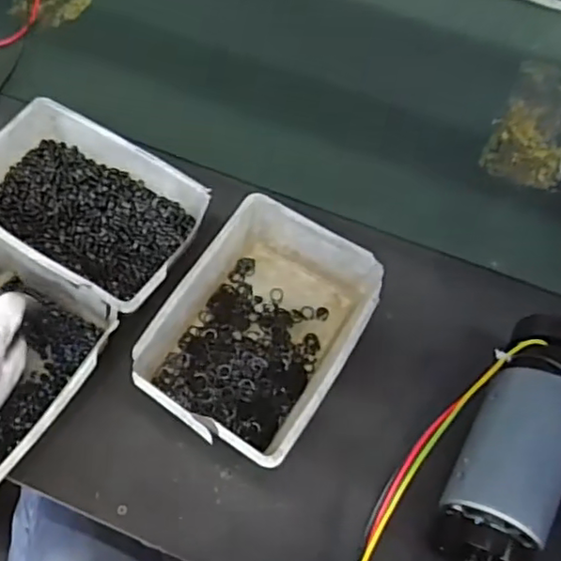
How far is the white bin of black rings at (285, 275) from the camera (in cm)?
51.5
